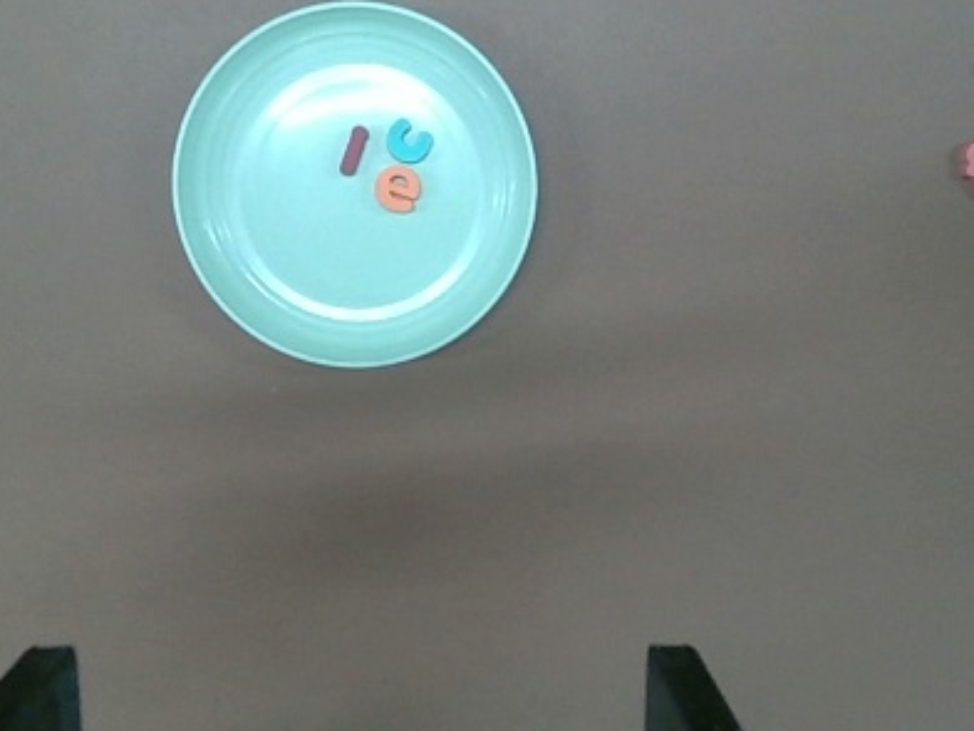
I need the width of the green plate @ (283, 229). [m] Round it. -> 0.20 m.
